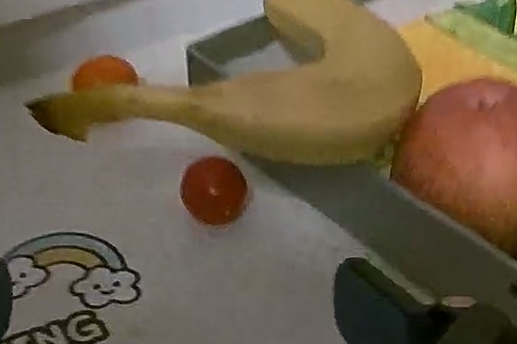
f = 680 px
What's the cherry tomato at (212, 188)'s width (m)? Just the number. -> 0.026
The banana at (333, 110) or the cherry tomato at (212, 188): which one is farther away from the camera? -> cherry tomato
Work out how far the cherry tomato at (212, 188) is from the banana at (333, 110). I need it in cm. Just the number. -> 6.5
